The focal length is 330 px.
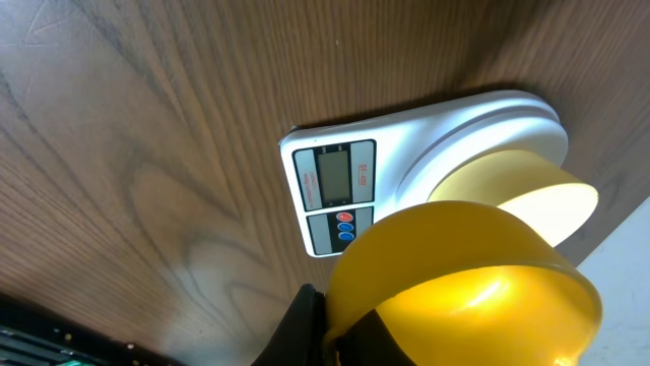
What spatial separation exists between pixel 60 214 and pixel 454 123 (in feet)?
0.893

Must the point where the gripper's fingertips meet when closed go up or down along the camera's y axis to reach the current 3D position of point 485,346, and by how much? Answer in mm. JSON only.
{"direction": "down", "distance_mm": 20}

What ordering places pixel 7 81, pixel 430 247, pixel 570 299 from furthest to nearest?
1. pixel 7 81
2. pixel 570 299
3. pixel 430 247

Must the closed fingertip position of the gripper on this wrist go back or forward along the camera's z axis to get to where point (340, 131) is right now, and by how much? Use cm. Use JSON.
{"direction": "forward", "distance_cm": 11.5}

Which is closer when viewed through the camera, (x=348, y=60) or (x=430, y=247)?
(x=430, y=247)

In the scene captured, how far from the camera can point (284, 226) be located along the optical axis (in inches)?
11.59

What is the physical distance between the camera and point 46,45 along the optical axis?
14.8cm

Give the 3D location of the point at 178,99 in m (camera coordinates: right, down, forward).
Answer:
(-0.083, -0.047, 0.182)

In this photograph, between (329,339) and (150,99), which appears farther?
(150,99)

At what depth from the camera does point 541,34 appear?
8.20 inches

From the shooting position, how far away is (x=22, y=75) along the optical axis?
0.155m

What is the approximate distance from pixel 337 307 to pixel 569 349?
0.271 ft

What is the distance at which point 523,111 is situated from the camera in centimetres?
21.8

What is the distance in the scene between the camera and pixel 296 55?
180mm

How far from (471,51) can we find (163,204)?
23.4 centimetres

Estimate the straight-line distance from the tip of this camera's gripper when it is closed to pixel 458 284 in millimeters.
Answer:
44

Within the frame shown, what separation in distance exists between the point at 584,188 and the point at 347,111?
0.154 m

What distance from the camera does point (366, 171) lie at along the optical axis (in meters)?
0.235

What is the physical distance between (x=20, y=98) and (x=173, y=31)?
0.276ft

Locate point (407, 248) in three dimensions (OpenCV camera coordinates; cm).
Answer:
(1.7, 1.4, 7.2)

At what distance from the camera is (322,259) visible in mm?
358

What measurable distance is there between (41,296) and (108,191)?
154 mm

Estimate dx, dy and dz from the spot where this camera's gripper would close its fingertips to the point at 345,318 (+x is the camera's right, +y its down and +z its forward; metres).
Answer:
(0.005, -0.004, -0.023)

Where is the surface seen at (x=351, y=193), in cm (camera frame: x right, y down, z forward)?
(1.8, 0.8, 25.3)

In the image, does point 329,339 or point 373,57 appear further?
point 373,57

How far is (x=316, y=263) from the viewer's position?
14.19 inches

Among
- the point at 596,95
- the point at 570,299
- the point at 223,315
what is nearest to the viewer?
the point at 570,299
